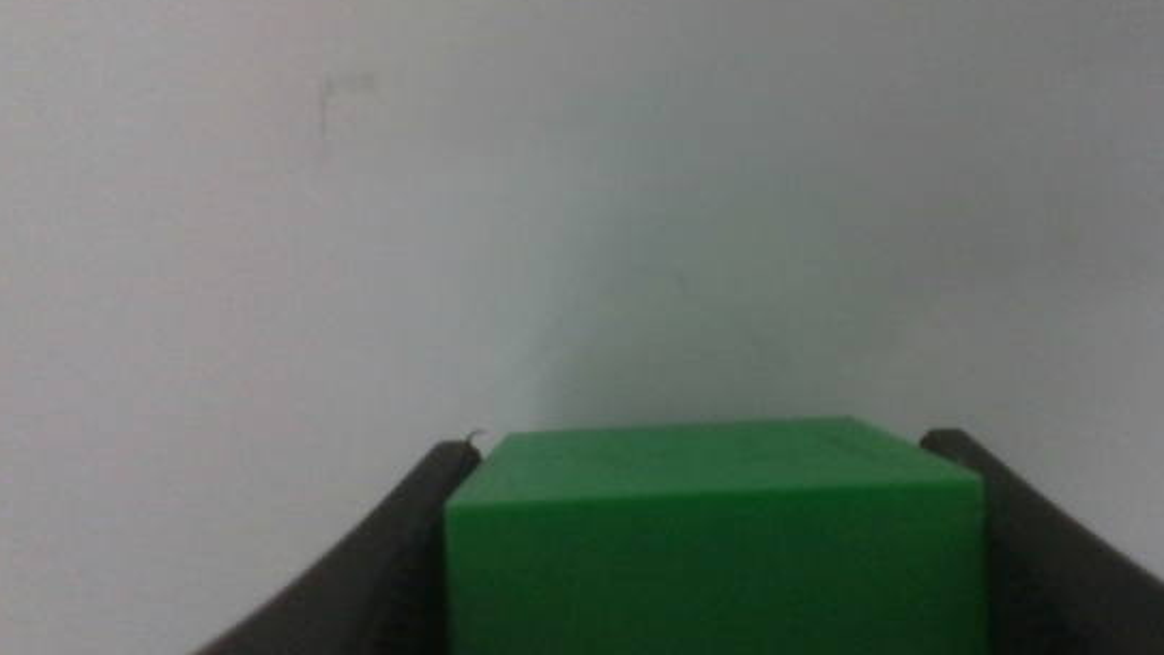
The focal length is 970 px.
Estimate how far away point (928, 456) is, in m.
0.119
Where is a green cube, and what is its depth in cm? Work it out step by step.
Position in the image: (774, 537)
Endpoints: (447, 536), (982, 536)
Apparent span = 982 - 447 = 535 px
Real span ≈ 5.2 cm
Depth = focal length * real span / apparent span = 970 * 5.2 / 535 = 9.4 cm
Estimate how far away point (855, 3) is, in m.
0.161
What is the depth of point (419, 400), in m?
0.155
